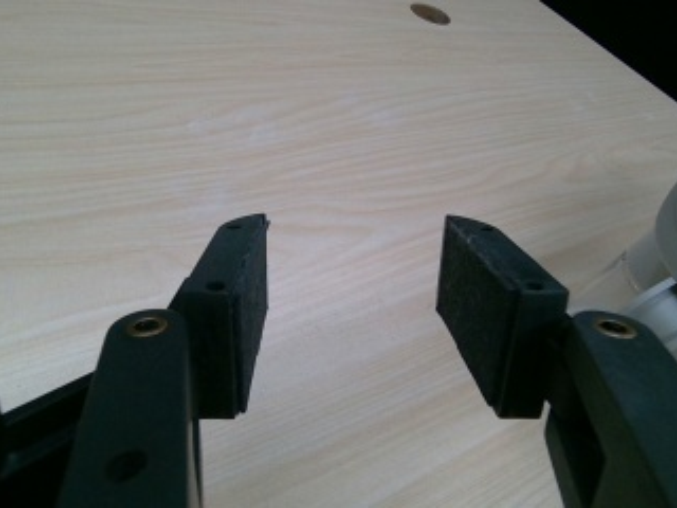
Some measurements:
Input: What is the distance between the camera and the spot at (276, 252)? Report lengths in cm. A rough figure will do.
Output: 25 centimeters from the camera.
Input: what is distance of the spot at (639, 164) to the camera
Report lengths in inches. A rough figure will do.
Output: The camera is 17 inches from the spot at (639, 164).
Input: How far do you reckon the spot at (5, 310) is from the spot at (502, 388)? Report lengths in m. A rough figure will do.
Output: I'd say 0.21 meters.
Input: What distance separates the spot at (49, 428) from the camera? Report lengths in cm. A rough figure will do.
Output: I'd estimate 7 centimeters.
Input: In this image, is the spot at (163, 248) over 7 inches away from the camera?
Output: Yes
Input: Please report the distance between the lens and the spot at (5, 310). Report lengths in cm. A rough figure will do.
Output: Looks like 19 centimeters.
